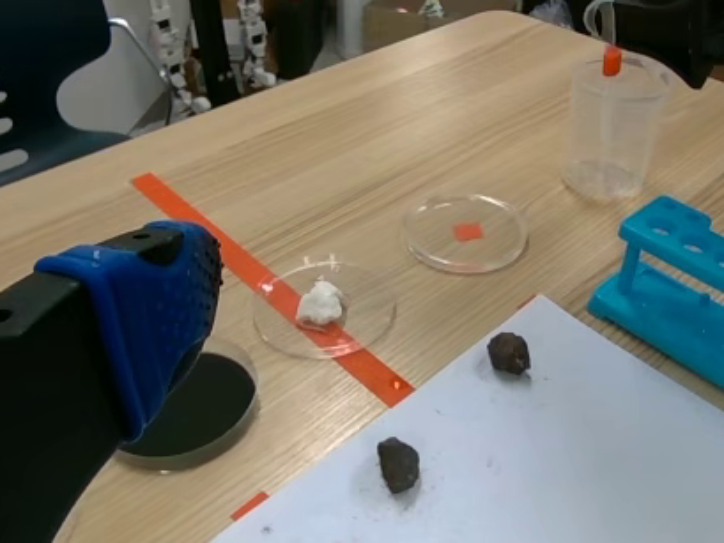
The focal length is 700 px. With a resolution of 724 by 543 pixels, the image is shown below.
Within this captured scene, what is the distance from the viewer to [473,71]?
73.2cm

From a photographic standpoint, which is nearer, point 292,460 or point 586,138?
point 292,460

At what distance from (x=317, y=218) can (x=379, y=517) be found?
0.840 feet

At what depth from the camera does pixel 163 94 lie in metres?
2.109

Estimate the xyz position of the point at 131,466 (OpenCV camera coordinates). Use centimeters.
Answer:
(-11.9, 10.1, 37.4)

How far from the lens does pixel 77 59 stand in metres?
1.127

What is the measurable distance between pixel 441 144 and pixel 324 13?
2.112 metres

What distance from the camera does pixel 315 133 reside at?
2.095ft

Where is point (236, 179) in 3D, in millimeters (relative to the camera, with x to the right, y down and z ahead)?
(-102, -76, 582)

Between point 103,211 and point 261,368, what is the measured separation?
21.6 cm

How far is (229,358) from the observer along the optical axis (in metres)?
0.430

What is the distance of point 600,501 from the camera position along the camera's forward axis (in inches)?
13.60

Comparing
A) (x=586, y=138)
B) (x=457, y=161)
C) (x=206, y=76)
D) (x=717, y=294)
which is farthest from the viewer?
(x=206, y=76)

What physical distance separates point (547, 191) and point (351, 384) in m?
0.250

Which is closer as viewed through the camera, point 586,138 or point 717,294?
point 717,294

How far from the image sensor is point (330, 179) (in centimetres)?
57.8

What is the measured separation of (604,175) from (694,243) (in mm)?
152

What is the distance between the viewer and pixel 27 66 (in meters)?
1.088

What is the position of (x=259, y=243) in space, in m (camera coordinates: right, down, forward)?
(-0.074, -0.021, 0.518)

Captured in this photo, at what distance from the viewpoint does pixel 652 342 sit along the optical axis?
0.420 m

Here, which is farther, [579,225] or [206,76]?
[206,76]

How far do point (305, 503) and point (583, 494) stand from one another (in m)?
0.140

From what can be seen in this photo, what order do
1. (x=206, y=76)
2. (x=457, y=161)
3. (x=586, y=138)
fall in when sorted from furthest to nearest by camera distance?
(x=206, y=76) > (x=457, y=161) > (x=586, y=138)
